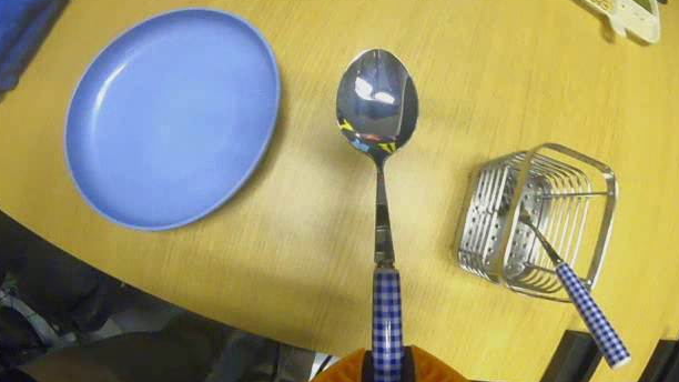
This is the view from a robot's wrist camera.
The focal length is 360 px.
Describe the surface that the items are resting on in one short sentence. The items are on a light wooden table with a curved edge.
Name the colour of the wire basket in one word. Silver
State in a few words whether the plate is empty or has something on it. It is empty.
Distance of the blue plate located at (172, 117) from the lens? Report lengths in centimeters. 28.3 cm
For this image, determine the depth of the point at (139, 1). Report lengths in centimeters. 30.5 cm
What's the camera's distance to the spot located at (577, 291)? Report lengths in centimeters. 18.4 cm
How far off is the blue plate located at (172, 117) from the spot located at (577, 291)? Report lengths in centimeters. 34.0 cm
